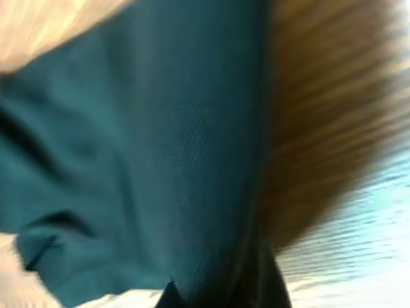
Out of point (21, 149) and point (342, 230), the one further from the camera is point (21, 149).
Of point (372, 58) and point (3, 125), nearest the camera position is point (372, 58).
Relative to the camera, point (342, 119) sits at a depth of 6 in.
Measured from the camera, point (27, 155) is 11 in away.
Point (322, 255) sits 8 in from the camera.
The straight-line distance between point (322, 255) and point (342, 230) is 1 in.
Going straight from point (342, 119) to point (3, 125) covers 10 in.
